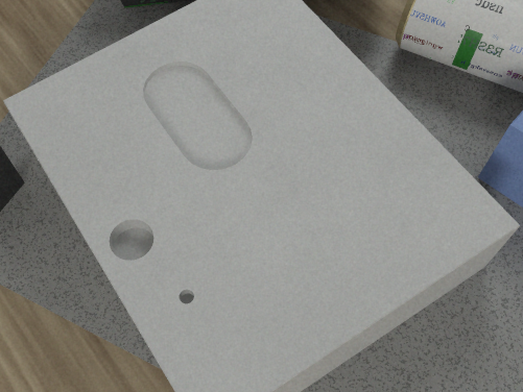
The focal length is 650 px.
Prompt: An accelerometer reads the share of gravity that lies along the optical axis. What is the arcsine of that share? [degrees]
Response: 63

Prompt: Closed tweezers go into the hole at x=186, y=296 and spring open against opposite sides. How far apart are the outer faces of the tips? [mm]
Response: 7

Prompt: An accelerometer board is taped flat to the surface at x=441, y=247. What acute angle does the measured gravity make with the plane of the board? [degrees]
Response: 90

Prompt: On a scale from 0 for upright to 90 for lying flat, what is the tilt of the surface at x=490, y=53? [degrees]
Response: 19

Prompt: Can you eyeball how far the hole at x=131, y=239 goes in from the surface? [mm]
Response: 10

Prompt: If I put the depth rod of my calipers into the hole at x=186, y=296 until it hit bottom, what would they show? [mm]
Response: 6

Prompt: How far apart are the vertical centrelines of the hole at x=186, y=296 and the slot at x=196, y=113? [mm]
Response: 100

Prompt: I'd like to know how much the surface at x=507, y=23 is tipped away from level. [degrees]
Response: 31

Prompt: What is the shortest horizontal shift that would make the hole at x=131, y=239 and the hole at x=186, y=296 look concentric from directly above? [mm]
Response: 39

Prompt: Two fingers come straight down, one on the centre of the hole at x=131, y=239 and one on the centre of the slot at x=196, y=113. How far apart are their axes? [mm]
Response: 77

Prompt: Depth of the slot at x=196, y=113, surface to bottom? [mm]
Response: 4

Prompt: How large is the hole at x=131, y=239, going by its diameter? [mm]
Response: 21

